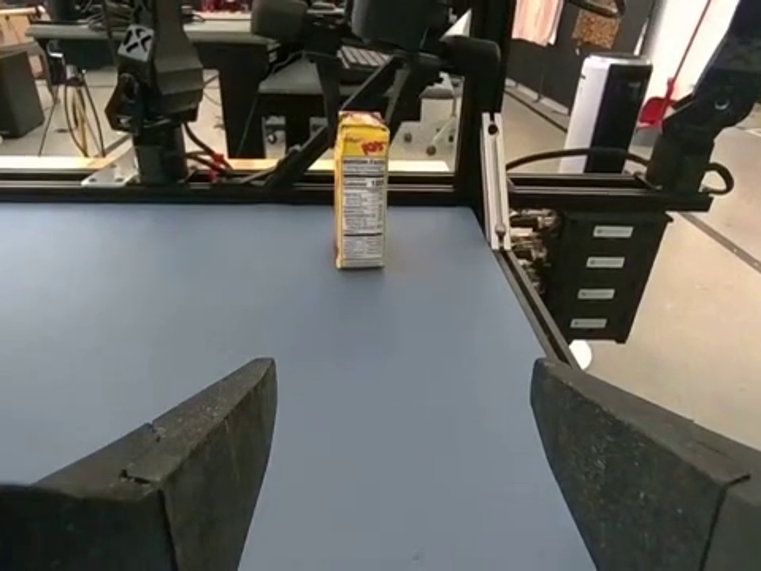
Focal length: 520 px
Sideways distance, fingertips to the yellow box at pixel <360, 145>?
1.1 centimetres to the left
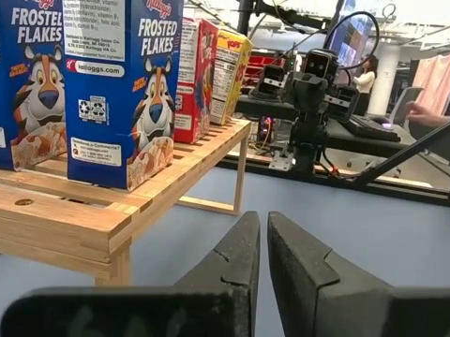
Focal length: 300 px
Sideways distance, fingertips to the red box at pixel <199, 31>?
4.5 centimetres to the left
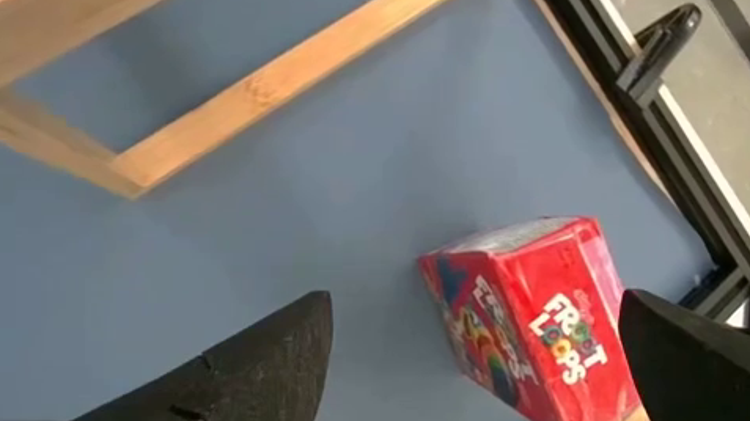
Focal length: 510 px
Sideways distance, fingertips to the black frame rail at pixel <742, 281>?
18.5 centimetres to the right
